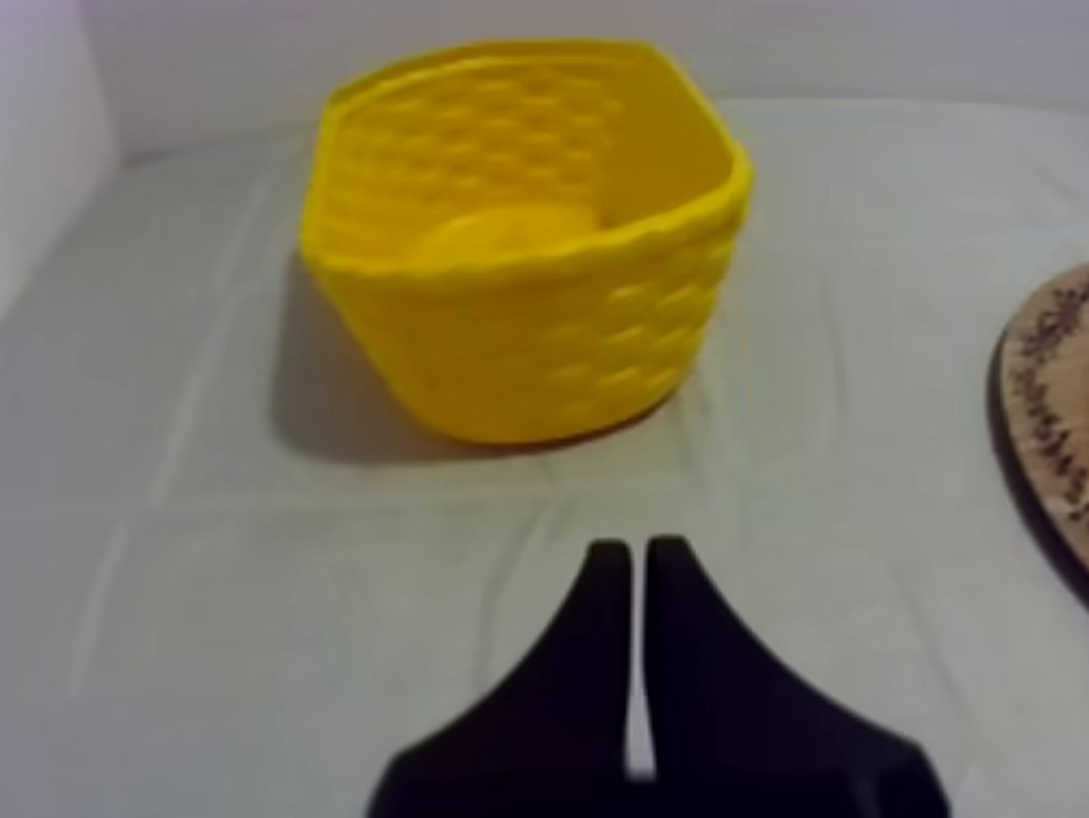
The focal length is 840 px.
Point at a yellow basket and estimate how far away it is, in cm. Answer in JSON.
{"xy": [531, 175], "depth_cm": 50.7}
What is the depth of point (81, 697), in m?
0.285
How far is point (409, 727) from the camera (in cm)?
28.3
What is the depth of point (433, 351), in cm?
32.3
